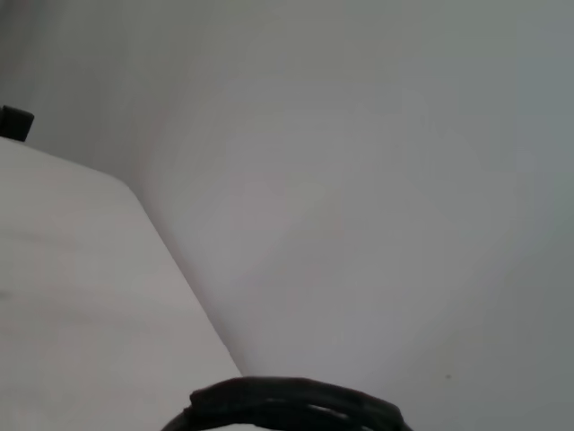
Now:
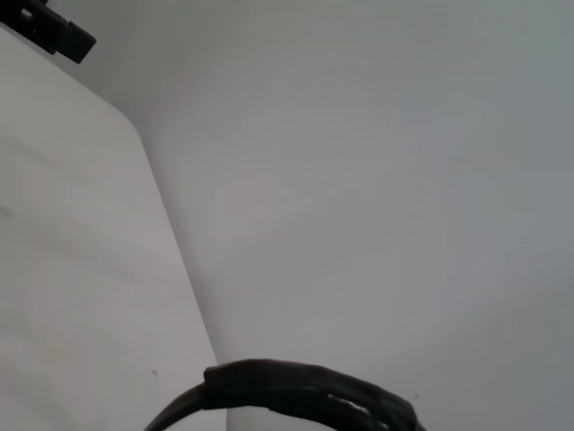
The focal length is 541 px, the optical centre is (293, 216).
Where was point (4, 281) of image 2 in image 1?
[11, 365]
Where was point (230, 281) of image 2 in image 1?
[246, 309]
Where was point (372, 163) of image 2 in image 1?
[352, 158]
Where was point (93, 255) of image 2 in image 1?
[101, 318]
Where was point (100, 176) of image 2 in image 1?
[97, 240]
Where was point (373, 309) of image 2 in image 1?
[387, 300]
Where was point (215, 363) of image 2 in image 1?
hidden
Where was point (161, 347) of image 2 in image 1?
[188, 390]
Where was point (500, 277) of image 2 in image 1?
[501, 236]
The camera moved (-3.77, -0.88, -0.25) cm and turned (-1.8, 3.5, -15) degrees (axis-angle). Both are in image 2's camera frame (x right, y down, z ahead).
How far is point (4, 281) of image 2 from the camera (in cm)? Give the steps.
Match in image 1: (11, 365)
Lens distortion: small
Without the rotation = (11, 365) rotated by (1.8, -3.5, 15) degrees = (-58, 268)
Shift in x = -58 - 4 = -62 px
Pixels from centre = -58 - 293 = -351 px
Depth = (focal length · move right - pixels from centre · move ahead) / shift = (541 · (-3.77) - (-351) · (-0.25)) / (-62) = (-2039.57 - 87.75) / (-62) = -2127.32 / (-62) = 34.3 cm
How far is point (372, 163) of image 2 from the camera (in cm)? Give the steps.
Match in image 1: (352, 158)
Lens distortion: small
Without the rotation = (352, 158) rotated by (1.8, -3.5, 15) degrees = (334, 154)
Shift in x = 334 - 372 = -38 px
Pixels from centre = 334 - 293 = 41 px
Depth = (focal length · move right - pixels from centre · move ahead) / shift = (541 · (-3.77) - 41 · (-0.25)) / (-38) = (-2039.57 - (-10.25)) / (-38) = -2029.32 / (-38) = 53.4 cm
